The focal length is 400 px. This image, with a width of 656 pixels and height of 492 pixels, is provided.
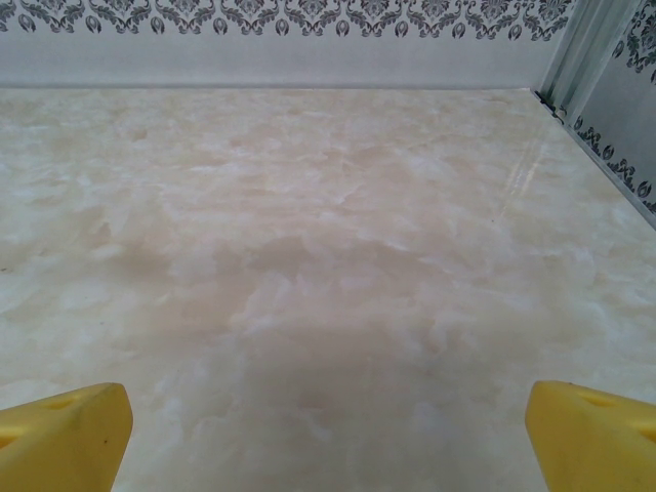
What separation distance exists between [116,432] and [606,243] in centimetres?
30.1

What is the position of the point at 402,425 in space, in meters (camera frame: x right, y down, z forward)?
(0.033, 0.079, 0.180)

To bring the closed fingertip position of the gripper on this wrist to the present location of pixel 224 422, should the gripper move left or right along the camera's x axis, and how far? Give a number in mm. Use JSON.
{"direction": "left", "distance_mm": 46}

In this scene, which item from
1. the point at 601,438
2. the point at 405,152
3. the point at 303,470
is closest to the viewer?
the point at 601,438

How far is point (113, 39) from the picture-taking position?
1.279ft

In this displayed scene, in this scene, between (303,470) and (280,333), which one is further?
(280,333)

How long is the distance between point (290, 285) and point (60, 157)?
21.9cm

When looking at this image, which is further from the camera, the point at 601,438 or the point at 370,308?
the point at 370,308

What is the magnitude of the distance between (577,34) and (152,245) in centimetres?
45.8

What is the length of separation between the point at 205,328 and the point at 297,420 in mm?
69

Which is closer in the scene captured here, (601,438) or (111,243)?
(601,438)

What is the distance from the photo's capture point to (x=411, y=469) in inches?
6.60

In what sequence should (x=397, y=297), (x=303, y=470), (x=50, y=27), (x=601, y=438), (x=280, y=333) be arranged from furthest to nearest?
(x=50, y=27)
(x=397, y=297)
(x=280, y=333)
(x=303, y=470)
(x=601, y=438)

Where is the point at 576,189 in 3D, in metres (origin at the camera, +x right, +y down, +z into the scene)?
(0.195, -0.048, 0.314)

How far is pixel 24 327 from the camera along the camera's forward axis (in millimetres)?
205

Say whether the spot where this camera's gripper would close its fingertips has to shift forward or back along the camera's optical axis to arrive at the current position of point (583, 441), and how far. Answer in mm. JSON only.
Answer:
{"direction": "back", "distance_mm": 18}

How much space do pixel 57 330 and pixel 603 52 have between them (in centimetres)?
52.1

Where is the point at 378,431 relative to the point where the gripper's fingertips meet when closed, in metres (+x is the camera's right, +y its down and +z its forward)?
(0.022, 0.045, 0.085)

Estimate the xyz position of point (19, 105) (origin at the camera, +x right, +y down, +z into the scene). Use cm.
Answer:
(-27.9, -13.1, 36.1)

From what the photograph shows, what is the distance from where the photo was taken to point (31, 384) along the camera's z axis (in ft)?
0.606

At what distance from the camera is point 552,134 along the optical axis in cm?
37.2

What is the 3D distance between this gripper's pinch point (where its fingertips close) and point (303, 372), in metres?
0.106

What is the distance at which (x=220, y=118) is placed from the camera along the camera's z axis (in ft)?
1.180

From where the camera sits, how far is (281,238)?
259 millimetres

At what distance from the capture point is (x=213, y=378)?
0.191 meters

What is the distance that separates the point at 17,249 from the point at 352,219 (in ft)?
0.681

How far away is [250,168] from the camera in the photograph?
0.310 meters
